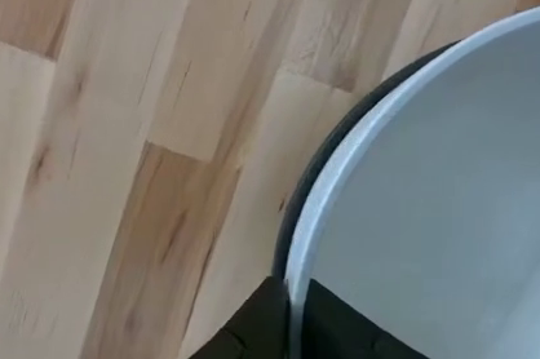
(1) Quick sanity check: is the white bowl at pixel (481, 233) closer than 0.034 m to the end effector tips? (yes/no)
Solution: No.
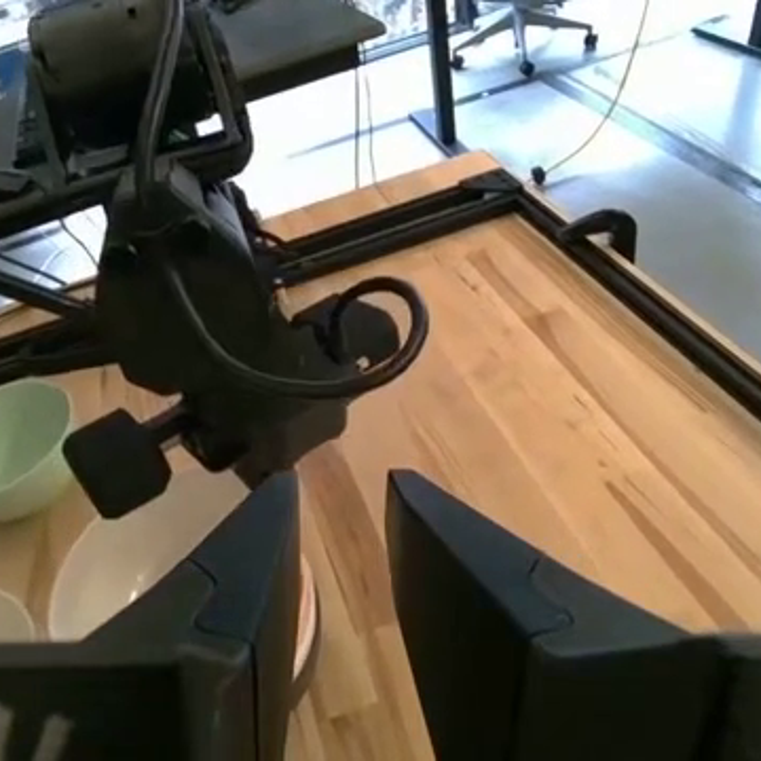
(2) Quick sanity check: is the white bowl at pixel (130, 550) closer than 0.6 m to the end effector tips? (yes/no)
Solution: Yes.
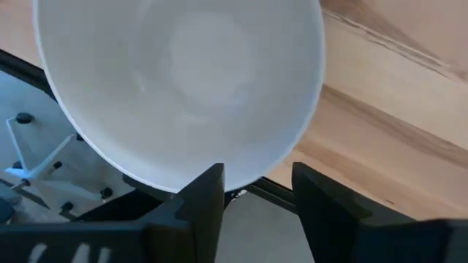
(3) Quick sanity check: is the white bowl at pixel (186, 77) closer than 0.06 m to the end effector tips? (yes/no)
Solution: No.
